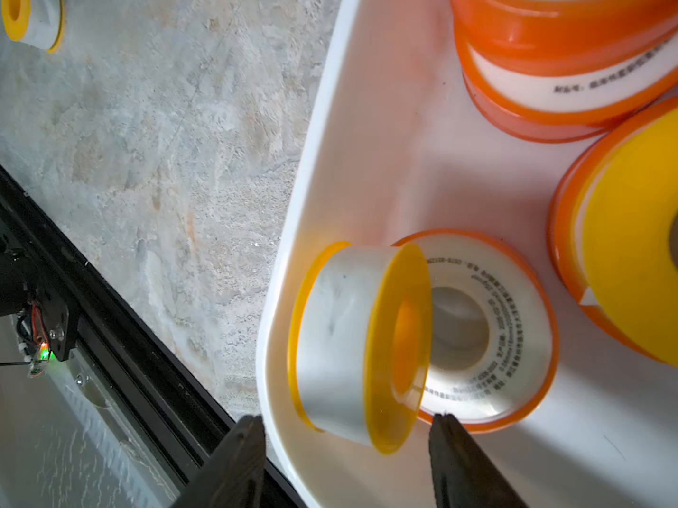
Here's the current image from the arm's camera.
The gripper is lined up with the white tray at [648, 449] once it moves 10.7 cm to the right and 2.1 cm down.
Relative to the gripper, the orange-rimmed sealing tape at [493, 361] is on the right.
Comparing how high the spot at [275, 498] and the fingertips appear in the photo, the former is lower.
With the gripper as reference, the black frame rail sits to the left.
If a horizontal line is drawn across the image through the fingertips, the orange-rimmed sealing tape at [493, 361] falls above it.
